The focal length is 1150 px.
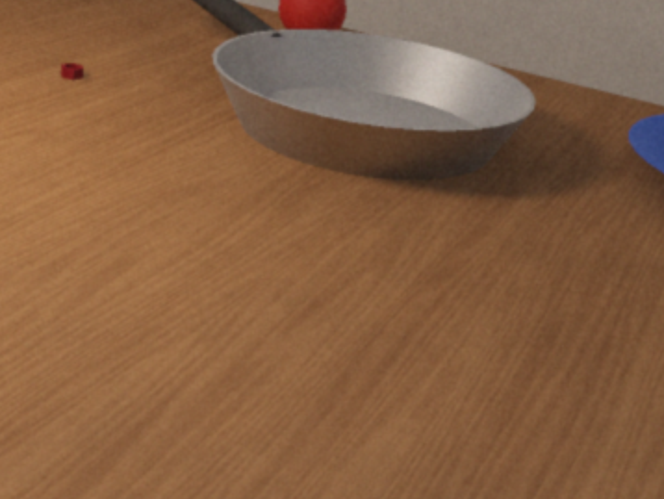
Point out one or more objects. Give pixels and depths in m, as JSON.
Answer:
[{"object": "pan", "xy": [357, 93], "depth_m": 0.944}]

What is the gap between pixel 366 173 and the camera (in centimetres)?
78.3

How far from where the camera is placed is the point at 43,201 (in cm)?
68.1

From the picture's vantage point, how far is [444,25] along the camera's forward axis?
4.678ft

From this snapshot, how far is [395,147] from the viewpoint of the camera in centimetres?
76.1

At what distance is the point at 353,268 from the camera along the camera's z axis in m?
0.652

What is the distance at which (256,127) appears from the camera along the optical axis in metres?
0.803

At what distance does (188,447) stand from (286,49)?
51.8cm

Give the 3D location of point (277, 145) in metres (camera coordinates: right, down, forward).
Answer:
(-0.038, -0.072, 0.798)

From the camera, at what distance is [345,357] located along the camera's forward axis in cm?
56.0

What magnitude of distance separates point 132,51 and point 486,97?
30.5 cm

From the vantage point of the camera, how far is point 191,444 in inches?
18.87

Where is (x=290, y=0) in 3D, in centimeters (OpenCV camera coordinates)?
(-3.8, -22.9, 106.2)
